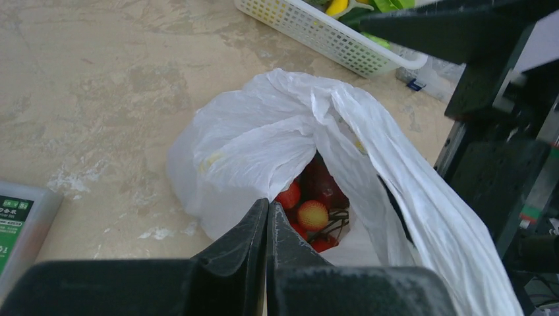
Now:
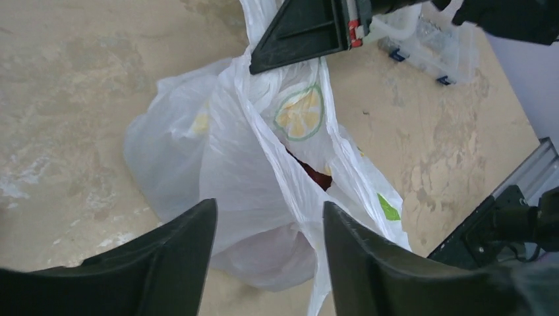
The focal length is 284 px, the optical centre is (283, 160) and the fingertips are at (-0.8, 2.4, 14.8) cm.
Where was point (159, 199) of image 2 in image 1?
[189, 202]
